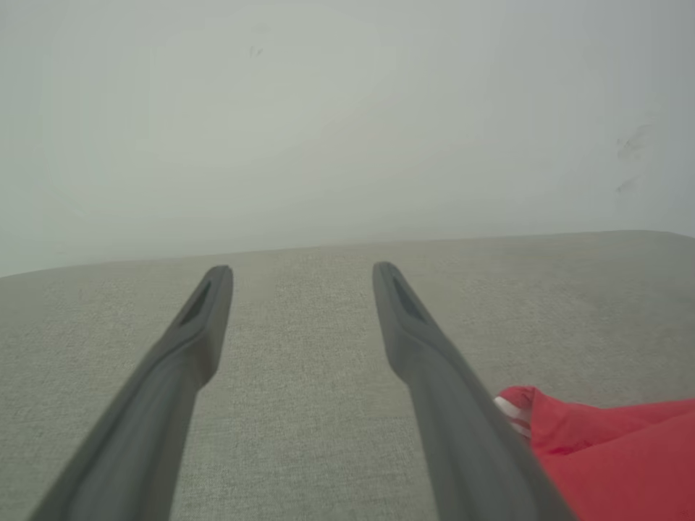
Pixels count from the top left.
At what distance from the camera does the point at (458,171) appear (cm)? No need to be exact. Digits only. 70
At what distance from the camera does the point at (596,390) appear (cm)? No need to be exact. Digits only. 28
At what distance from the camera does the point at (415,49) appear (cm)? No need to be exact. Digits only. 58
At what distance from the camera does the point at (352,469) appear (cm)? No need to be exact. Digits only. 22
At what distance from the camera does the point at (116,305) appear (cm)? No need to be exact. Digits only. 36
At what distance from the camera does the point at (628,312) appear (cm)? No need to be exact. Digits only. 37
